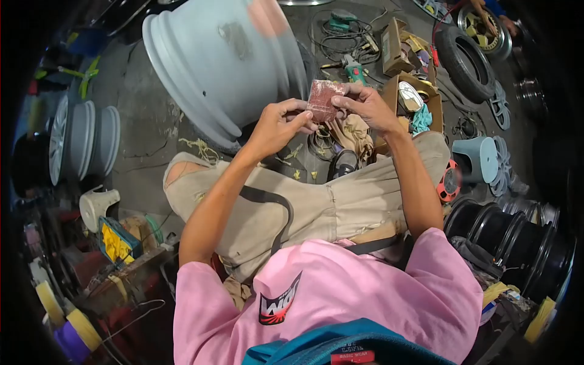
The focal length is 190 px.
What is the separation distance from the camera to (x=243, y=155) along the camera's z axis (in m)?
0.29

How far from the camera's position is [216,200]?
29.8 centimetres

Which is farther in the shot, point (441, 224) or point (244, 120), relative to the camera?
point (244, 120)

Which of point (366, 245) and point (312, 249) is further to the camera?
point (366, 245)

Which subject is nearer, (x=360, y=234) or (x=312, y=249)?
(x=312, y=249)

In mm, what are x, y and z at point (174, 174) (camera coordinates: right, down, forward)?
(-252, -31, 325)

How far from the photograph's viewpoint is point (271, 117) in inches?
11.38

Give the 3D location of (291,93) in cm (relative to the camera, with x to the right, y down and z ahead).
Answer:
(-1.3, -20.9, 36.8)

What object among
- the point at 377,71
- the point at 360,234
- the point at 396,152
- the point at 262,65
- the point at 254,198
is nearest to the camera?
the point at 262,65

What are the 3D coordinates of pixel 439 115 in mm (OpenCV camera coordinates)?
(629, -331, 598)

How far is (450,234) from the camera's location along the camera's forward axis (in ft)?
2.47

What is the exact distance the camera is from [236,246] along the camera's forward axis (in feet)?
1.27

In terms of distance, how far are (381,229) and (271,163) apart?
497 mm

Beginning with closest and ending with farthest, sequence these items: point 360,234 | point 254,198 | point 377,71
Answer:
point 360,234, point 254,198, point 377,71

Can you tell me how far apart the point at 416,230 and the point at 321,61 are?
0.76 metres

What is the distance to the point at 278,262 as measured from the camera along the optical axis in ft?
1.10

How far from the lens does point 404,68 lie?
574mm

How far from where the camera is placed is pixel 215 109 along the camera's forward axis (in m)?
0.31

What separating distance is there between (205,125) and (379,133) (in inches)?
13.23

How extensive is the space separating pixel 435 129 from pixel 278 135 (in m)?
0.73

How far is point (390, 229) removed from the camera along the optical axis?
0.37 metres

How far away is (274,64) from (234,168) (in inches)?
8.02

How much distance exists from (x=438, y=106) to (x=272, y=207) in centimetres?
81.5
